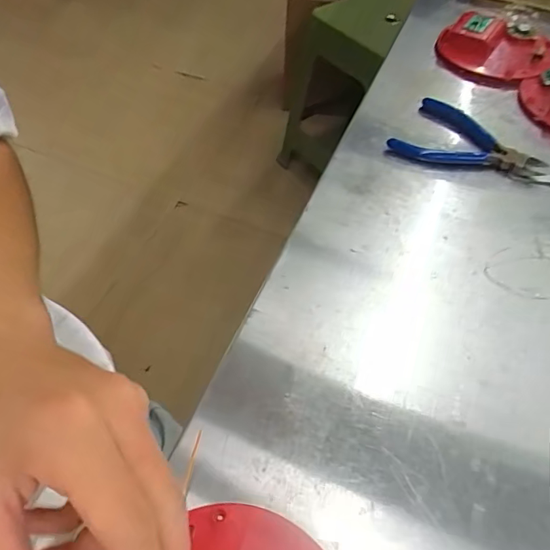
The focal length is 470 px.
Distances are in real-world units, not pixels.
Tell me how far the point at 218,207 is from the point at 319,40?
0.527 metres

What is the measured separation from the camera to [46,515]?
0.203 metres

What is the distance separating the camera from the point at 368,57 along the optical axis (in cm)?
102.2

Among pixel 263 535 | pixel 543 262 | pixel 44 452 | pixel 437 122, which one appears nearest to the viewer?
pixel 44 452

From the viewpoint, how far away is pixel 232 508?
0.824 ft

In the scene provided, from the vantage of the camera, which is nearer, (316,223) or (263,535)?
(263,535)

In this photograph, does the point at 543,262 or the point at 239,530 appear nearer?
the point at 239,530

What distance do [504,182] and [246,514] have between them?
32.0cm

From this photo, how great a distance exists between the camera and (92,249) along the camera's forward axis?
47.16 inches

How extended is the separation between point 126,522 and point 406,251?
0.859 ft

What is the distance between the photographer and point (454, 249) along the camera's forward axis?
13.91 inches

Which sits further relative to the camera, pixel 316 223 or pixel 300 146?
pixel 300 146

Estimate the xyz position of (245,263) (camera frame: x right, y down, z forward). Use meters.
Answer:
(-0.076, -0.030, 1.190)

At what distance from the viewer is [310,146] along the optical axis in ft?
4.473

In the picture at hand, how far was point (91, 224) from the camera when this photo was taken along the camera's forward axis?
48.08 inches

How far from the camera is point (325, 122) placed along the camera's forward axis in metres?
1.354

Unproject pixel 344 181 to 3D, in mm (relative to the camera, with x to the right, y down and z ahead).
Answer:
(58, -79, 394)

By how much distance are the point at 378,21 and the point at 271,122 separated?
0.517 metres

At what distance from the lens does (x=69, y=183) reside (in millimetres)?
1225

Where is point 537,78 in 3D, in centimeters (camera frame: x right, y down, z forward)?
(25.8, -19.4, 46.5)

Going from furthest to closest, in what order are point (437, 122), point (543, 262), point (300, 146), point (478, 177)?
1. point (300, 146)
2. point (437, 122)
3. point (478, 177)
4. point (543, 262)

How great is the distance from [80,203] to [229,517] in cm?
113.9

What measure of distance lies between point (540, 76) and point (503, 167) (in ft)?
0.457
